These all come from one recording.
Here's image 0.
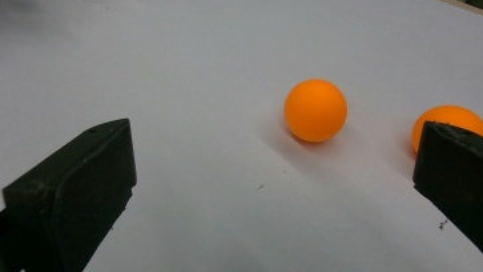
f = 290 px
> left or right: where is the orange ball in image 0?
right
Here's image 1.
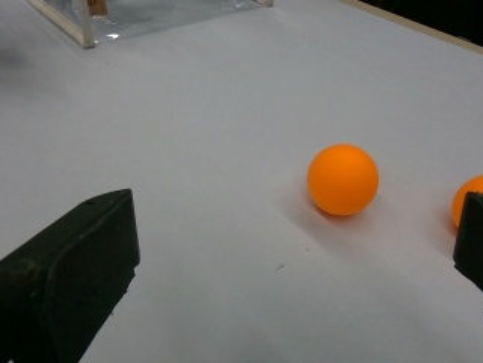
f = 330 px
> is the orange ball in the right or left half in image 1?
right
